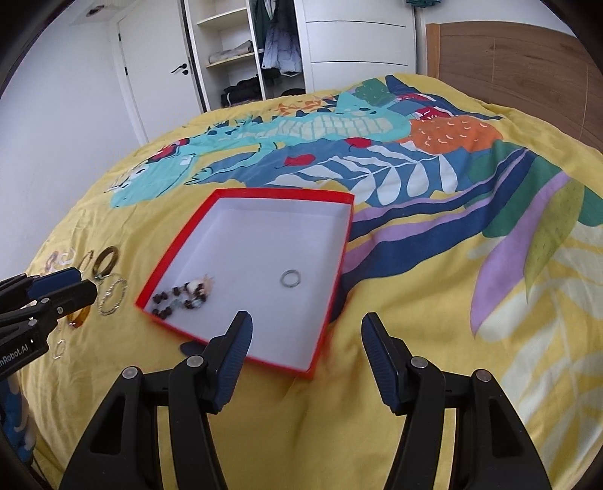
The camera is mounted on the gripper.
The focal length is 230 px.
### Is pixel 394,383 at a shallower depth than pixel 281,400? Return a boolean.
True

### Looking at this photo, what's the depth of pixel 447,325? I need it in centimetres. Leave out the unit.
17.0

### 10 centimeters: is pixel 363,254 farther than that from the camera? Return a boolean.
True

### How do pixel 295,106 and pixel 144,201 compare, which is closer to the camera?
pixel 144,201

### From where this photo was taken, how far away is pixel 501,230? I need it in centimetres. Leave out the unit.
22.0

